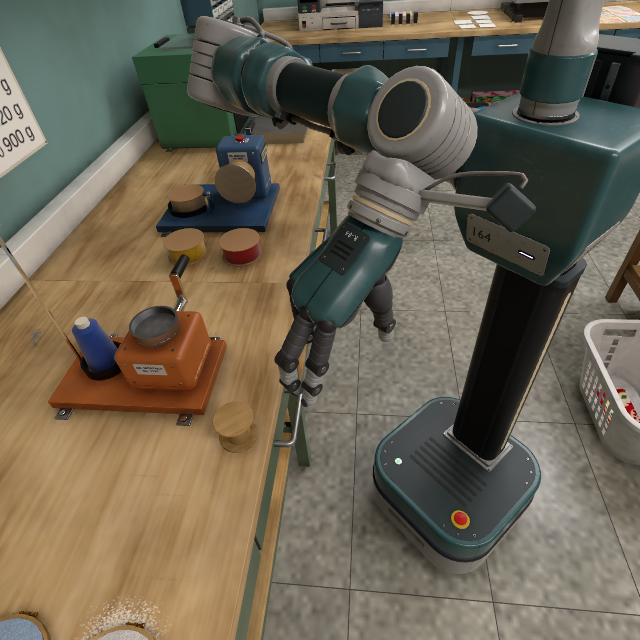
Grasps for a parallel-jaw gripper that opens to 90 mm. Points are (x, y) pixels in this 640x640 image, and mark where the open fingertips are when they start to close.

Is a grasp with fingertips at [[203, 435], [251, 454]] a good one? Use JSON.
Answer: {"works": false, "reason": "slips"}

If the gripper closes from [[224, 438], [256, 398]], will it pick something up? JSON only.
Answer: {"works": false, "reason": "finger_hits_object"}

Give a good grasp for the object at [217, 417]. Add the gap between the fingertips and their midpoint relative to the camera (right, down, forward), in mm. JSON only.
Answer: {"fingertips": [[211, 439], [261, 419]], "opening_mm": 84, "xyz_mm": [-133, 174, 695]}

